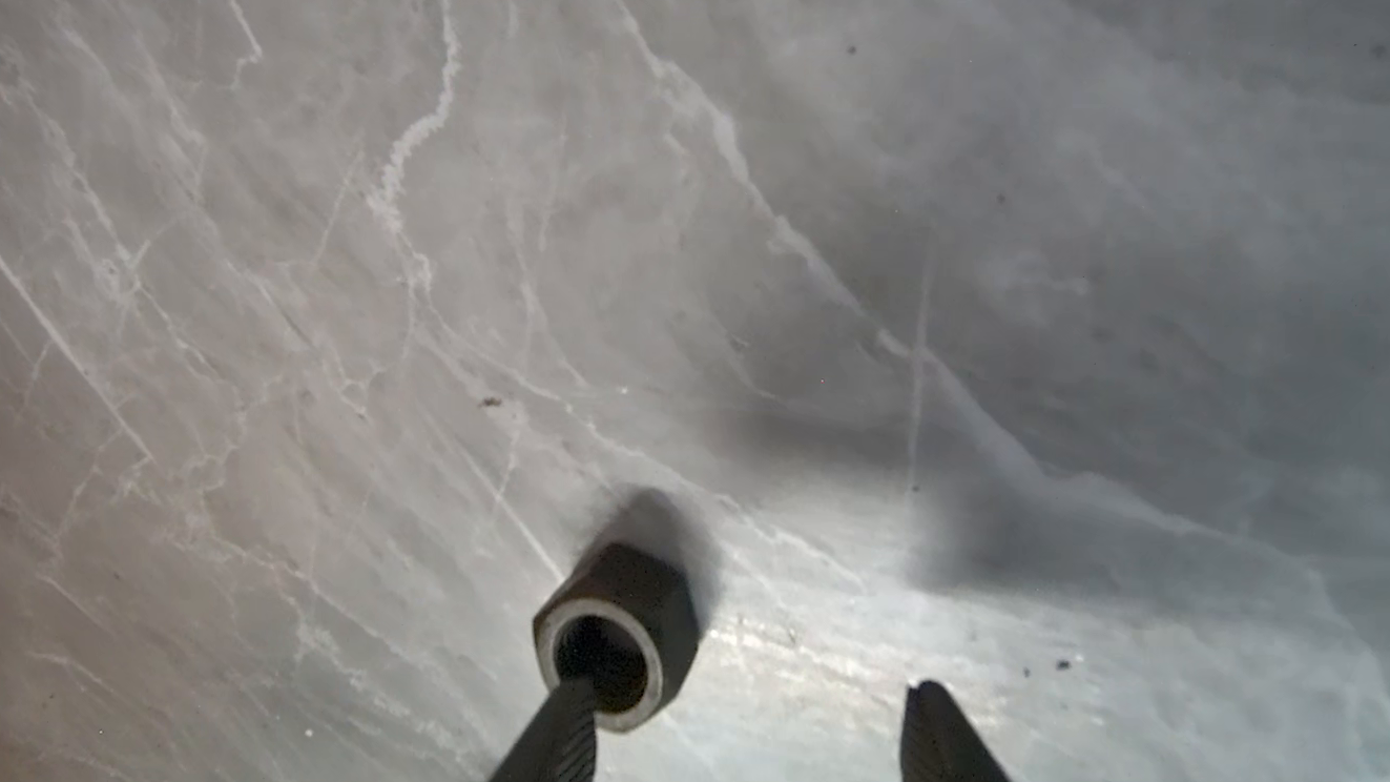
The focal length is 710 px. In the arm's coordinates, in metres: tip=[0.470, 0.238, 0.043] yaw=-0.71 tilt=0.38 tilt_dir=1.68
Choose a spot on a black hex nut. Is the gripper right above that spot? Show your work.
Black hex nut: pixel (619, 633)
Going straight down, the gripper lands at: (781, 610)
Gap right in the picture ≈ -0.026 m
Gap up in the picture ≈ -0.005 m
Picture right, in the arm's axes = (cos(yaw), sin(yaw)) = (cos(-0.71), sin(-0.71)) = (0.758, -0.652)
Picture up, in the arm's axes = (-sin(yaw), cos(yaw)) = (0.652, 0.758)
Move = gap right × picture right + gap up × picture up = -0.026 × (0.758, -0.652) + (-0.005) × (0.652, 0.758) = (-0.023, 0.013) m
New position = tip + move = (0.470, 0.238) + (-0.023, 0.013) = (0.447, 0.251) m
Distance to move = √((-0.023)² + 0.013²) = 0.026 m
Lined up (within 0.02 m)? 0.026 ≥ 0.02, so no
